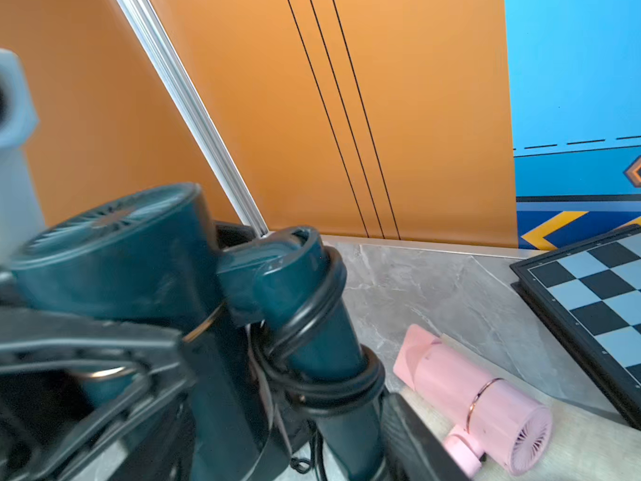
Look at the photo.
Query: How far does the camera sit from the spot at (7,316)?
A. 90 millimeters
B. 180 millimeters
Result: A
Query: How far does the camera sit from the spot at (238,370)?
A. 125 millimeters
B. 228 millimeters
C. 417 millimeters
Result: A
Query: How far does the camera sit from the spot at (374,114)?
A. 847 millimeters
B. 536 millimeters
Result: B
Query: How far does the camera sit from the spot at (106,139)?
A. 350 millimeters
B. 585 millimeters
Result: B
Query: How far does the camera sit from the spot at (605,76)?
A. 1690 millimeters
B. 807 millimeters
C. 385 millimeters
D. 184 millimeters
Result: C
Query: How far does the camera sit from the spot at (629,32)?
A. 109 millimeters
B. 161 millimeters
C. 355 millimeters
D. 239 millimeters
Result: C
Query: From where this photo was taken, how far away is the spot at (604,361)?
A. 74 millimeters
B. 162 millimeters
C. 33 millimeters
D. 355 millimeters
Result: D
